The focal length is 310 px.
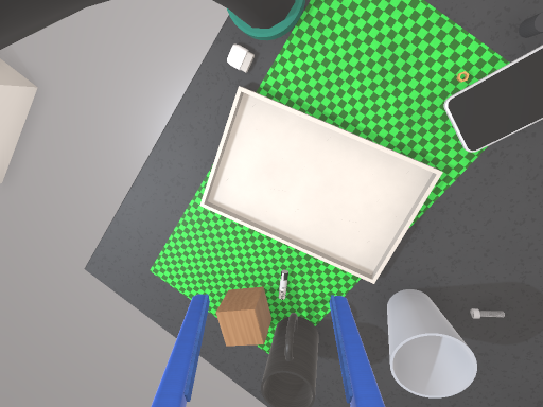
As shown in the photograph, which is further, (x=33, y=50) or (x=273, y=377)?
(x=33, y=50)

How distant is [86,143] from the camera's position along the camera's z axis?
1.170m

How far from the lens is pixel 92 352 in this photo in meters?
1.505

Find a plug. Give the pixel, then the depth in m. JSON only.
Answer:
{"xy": [240, 57], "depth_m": 0.365}

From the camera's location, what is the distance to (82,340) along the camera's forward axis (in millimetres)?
1494

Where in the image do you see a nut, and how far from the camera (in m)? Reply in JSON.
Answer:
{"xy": [466, 74], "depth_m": 0.331}

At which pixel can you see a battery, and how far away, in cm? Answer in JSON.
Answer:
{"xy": [283, 284], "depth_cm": 44.3}

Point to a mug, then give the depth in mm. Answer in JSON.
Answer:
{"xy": [294, 363], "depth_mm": 383}

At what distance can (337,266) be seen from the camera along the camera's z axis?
0.413 m

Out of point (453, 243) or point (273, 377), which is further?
point (273, 377)

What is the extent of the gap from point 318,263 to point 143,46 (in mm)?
980

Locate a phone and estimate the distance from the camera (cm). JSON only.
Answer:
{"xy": [498, 103], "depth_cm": 33.0}

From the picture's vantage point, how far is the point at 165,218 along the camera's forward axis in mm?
461

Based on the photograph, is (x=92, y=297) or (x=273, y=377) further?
(x=92, y=297)

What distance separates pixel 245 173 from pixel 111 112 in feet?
3.063

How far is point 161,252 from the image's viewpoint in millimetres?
480

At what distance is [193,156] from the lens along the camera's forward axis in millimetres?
423

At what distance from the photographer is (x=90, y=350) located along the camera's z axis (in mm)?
1503

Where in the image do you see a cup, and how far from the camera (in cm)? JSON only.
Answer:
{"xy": [426, 355], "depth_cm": 38.8}

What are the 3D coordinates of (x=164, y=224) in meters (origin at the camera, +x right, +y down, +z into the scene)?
(-0.162, 0.031, 0.464)

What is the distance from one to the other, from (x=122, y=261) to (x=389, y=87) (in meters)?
0.467

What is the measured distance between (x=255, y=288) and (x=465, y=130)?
0.342m

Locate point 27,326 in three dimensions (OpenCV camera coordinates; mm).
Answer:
(-1231, 622, 1541)
